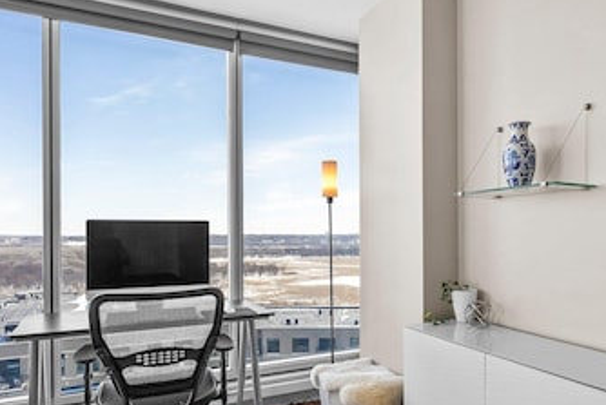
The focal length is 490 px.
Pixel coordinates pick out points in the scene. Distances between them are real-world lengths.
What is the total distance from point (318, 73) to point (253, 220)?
126 cm

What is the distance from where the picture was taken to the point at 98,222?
2.87 m

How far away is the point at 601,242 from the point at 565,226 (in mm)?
191

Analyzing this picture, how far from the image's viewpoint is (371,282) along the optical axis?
3.17 metres

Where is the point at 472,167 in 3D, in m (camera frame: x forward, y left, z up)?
(2.61, -0.94, 0.19)

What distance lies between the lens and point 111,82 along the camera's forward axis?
332cm

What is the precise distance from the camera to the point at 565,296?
6.60ft

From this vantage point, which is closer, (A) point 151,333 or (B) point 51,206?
(A) point 151,333

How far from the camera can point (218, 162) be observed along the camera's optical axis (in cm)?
353

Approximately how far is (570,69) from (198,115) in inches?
93.3

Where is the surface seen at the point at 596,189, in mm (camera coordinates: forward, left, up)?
(1889, -1214, 52)

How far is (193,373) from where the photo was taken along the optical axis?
2159mm

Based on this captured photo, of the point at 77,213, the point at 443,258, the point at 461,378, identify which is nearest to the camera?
the point at 461,378

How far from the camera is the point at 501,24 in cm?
243

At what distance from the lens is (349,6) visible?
3227mm

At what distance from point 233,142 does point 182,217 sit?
0.63 metres

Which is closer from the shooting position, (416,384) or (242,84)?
(416,384)

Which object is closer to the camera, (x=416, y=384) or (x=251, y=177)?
(x=416, y=384)

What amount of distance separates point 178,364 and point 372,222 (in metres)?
1.53

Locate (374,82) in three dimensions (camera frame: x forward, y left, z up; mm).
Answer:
(3153, -478, 761)

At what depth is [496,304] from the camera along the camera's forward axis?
2.40m

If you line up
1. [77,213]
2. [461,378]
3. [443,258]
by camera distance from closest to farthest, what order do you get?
[461,378]
[443,258]
[77,213]

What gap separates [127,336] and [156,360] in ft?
0.51
